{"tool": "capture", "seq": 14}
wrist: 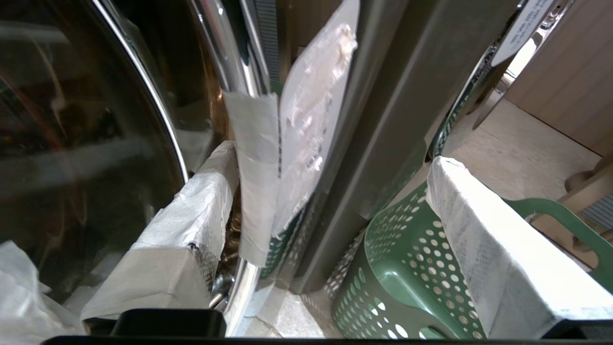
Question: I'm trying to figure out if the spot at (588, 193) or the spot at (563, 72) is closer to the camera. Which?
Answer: The spot at (588, 193) is closest.

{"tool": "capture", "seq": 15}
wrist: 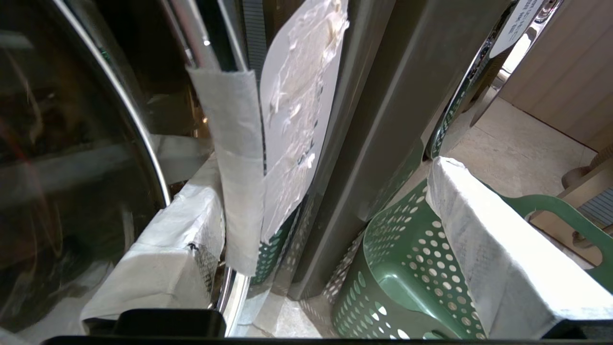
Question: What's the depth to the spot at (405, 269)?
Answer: I'd estimate 0.617 metres.

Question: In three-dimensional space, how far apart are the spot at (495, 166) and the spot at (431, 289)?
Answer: Around 0.670 metres.

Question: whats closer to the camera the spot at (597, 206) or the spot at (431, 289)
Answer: The spot at (431, 289) is closer to the camera.

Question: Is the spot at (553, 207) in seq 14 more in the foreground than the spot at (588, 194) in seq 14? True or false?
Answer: True.

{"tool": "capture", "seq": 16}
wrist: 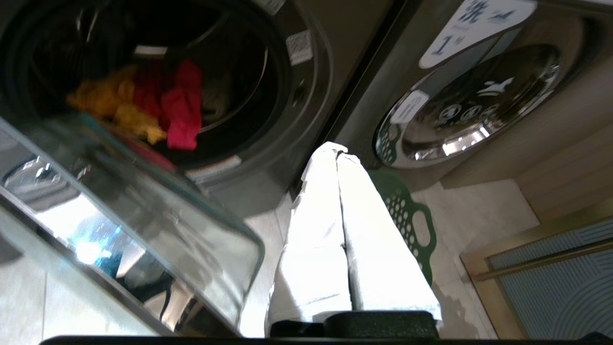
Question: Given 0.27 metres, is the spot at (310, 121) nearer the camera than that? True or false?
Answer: False.

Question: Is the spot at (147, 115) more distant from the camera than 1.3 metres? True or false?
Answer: False.

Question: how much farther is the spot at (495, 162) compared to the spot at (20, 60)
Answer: About 0.832 metres.

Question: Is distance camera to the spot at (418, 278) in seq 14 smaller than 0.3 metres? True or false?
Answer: False.

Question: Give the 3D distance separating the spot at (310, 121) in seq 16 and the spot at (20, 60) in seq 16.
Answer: 0.467 metres

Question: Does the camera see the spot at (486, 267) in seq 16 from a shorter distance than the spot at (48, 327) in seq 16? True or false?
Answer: False.

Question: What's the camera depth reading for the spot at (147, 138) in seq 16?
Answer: It's 0.688 metres away.

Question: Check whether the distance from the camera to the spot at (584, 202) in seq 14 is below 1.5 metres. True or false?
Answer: True.

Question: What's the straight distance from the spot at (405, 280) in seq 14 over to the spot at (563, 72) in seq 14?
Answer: Approximately 0.963 metres.

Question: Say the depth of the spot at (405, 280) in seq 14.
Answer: About 0.642 metres from the camera.

